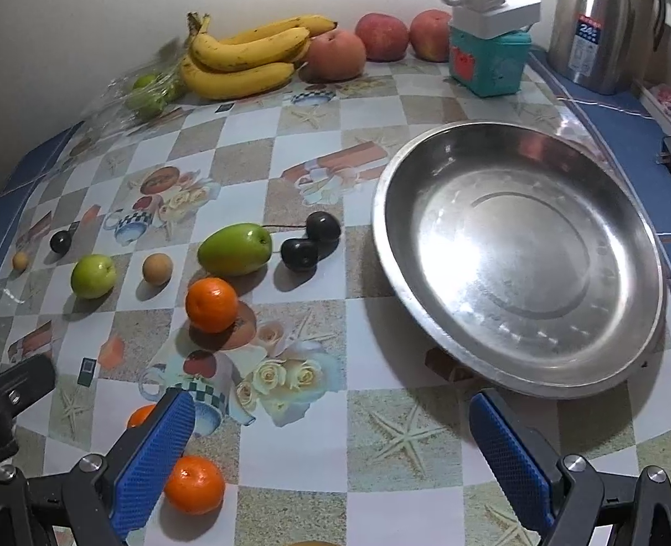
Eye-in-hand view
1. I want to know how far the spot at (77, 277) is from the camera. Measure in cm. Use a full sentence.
The spot at (77, 277) sits 23.3 cm from the camera.
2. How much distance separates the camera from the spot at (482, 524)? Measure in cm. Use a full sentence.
In camera coordinates, the spot at (482, 524) has a depth of 13.8 cm.
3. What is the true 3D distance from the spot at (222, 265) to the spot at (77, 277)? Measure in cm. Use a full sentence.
The segment joining the spot at (222, 265) and the spot at (77, 277) has a length of 14.5 cm.
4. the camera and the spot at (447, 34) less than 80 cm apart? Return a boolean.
True
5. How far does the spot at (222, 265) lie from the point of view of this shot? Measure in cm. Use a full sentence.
Seen from the camera, the spot at (222, 265) lies at a depth of 22.6 cm.
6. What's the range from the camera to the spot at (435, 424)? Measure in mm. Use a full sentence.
From where the picture was taken, the spot at (435, 424) is about 175 mm away.
